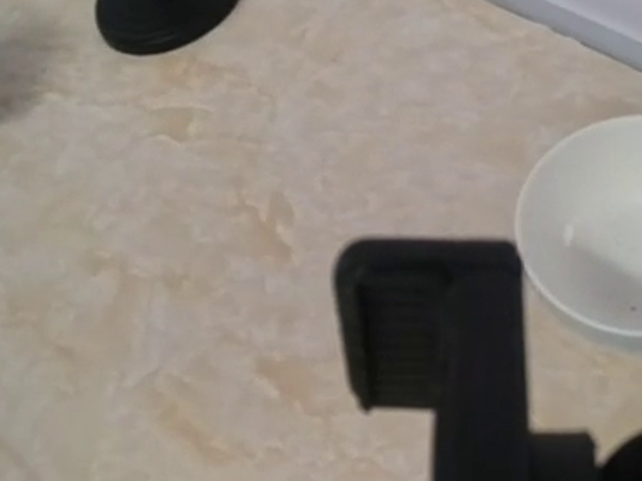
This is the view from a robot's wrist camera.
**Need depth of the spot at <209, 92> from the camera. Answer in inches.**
22.7

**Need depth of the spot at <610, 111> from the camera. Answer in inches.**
19.3

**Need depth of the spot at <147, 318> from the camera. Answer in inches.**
19.4

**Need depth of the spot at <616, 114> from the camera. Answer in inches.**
19.2

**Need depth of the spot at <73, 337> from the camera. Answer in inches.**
19.6

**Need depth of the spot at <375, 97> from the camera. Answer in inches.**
21.2

